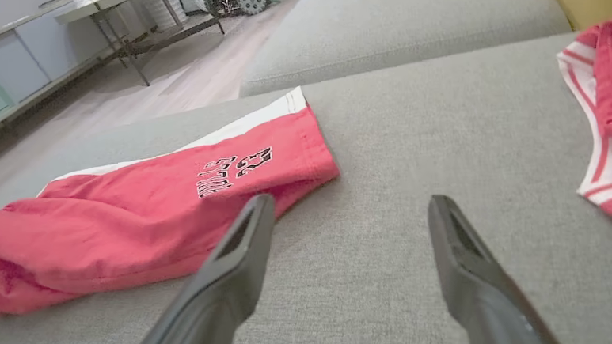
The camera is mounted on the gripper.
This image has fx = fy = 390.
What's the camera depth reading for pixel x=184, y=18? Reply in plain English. The distance from the camera to pixel x=184, y=18 is 346.1 centimeters.
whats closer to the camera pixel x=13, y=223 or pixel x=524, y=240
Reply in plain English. In the depth comparison of pixel x=13, y=223 and pixel x=524, y=240, the closer one is pixel x=524, y=240.
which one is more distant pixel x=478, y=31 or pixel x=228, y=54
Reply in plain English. Between pixel x=478, y=31 and pixel x=228, y=54, the object deeper in the scene is pixel x=228, y=54.
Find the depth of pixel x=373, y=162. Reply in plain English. Measured from the camera, pixel x=373, y=162 is 29.0 centimeters away.
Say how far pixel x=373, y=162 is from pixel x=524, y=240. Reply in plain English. The 3D distance between pixel x=373, y=162 and pixel x=524, y=240 comes to 12.3 centimeters.
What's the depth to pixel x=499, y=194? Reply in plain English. From the lens, pixel x=499, y=194 is about 22.1 centimeters away.
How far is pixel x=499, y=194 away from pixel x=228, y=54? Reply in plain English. The distance of pixel x=499, y=194 from pixel x=228, y=54 is about 213.5 centimeters.
